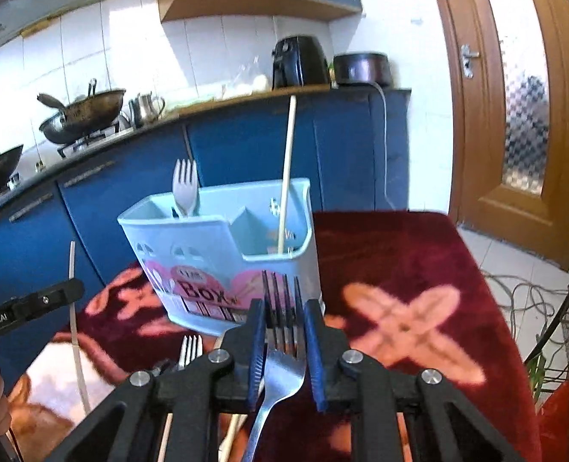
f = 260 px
**Okay, how far behind the fork near (282, 355) does the point at (72, 310) sit? If it isn't there, say 'absent'.**
50 millimeters

**How far into the scene is the red floral counter near (389, 261), counting from the camera? If it isn't there, say 'absent'.**
321 millimeters

**What distance separates the point at (340, 92) from the point at (213, 365)?**
1086 millimeters

